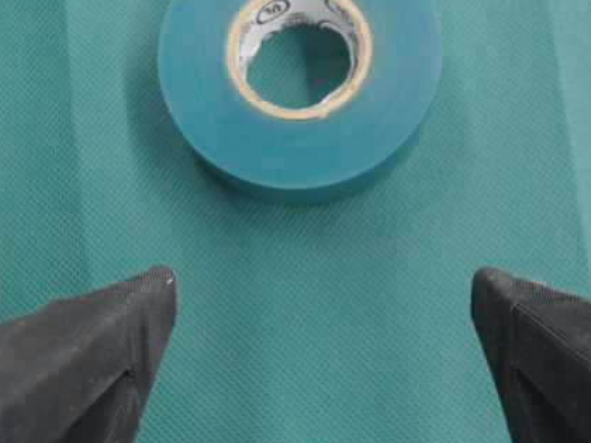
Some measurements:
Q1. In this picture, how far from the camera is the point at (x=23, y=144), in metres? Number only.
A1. 0.246

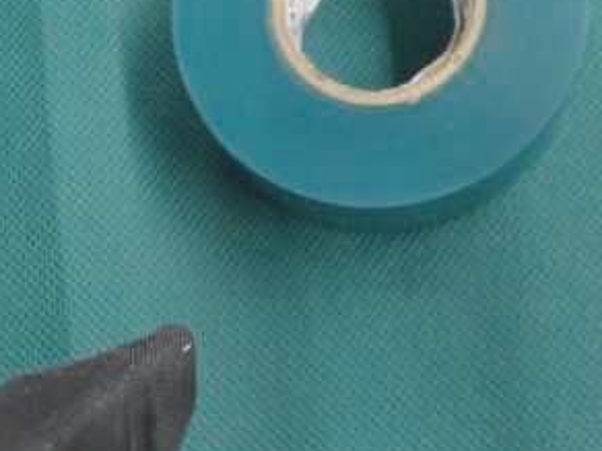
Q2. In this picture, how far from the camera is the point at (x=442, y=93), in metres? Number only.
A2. 0.224

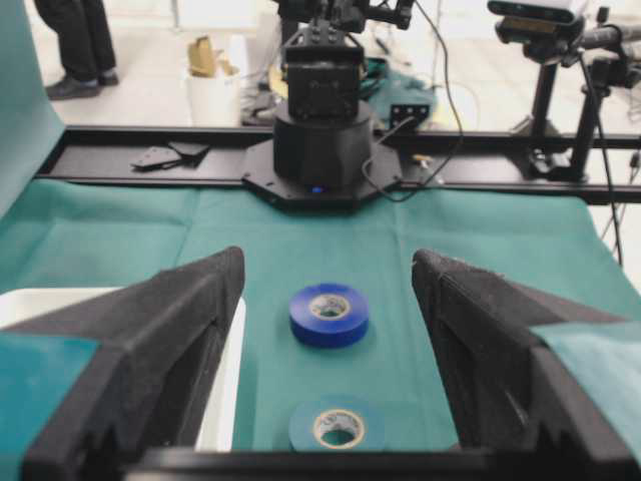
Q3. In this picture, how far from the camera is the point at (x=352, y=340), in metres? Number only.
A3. 0.568

